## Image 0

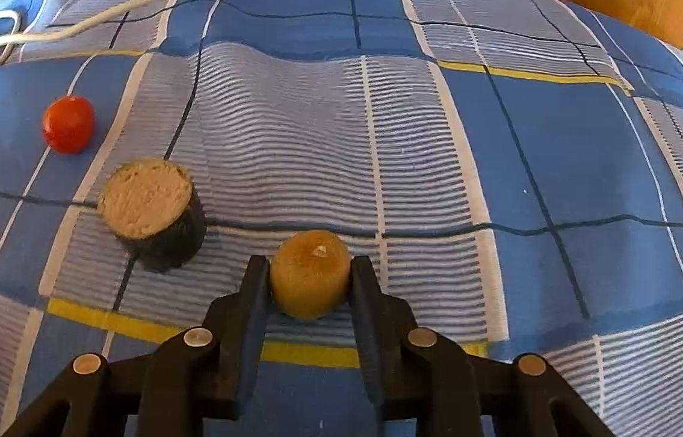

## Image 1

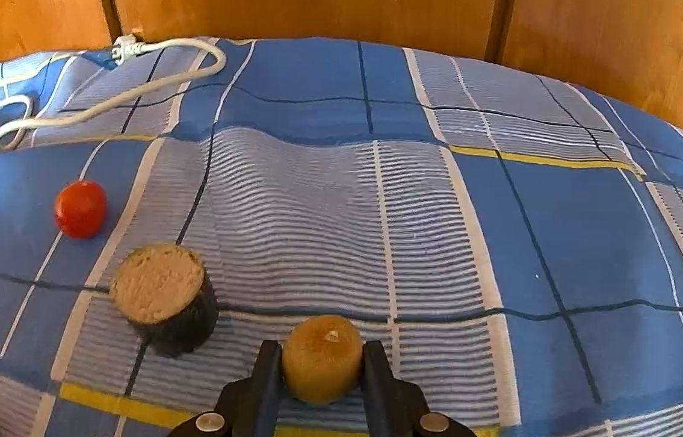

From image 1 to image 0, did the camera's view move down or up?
Down.
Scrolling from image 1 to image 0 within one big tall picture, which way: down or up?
Down.
